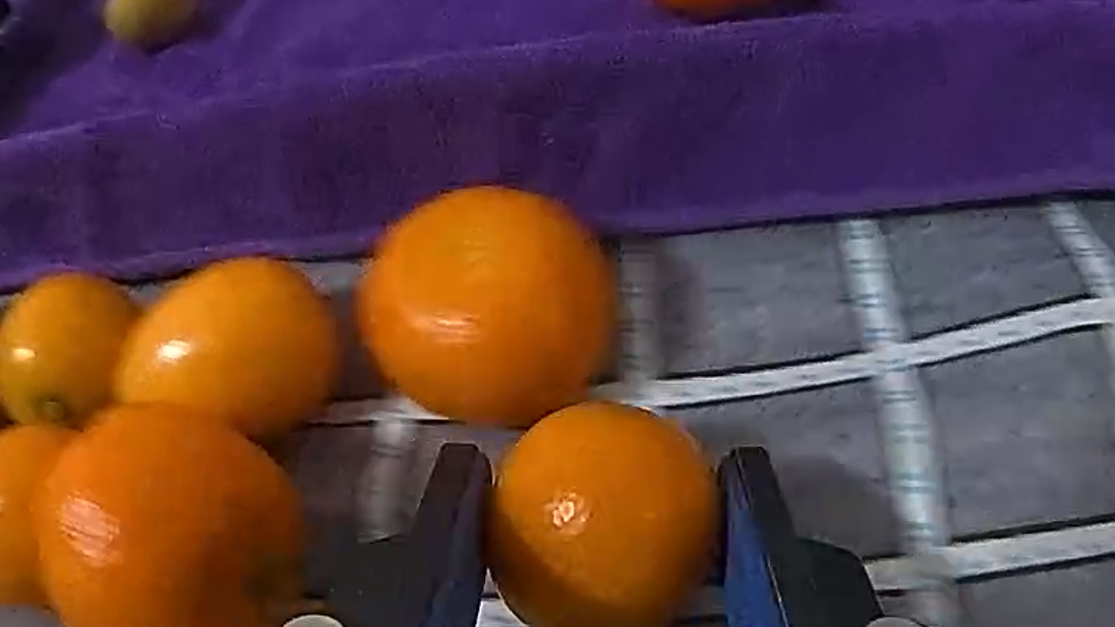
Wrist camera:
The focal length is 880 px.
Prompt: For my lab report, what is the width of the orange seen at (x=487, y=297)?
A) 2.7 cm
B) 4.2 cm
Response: B

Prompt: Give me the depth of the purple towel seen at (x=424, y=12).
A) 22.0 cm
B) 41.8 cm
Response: A

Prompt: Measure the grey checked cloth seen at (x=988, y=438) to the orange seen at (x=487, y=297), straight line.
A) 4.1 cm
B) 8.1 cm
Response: B

